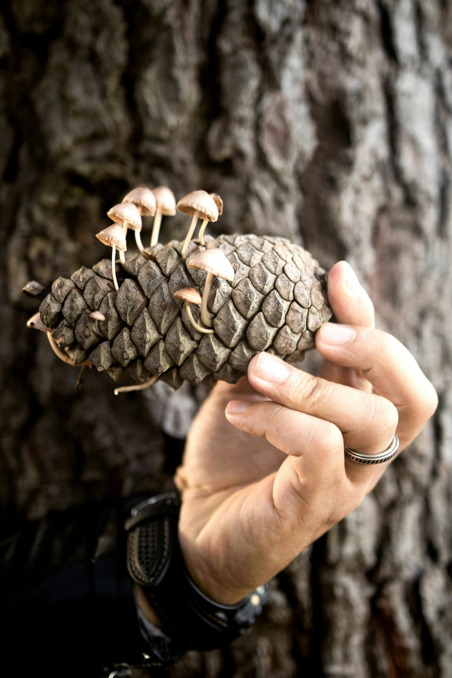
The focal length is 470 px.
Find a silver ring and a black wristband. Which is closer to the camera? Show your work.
Silver ring: at (373, 457), depth ≈ 18.2 cm
Black wristband: at (177, 582), depth ≈ 21.6 cm
Compare the depths: 18.2 < 21.6
Closer: silver ring
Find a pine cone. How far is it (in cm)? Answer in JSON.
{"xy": [165, 327], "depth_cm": 17.0}
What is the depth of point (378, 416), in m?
0.173
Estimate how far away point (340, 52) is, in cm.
26.7
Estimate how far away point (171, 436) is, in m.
0.289
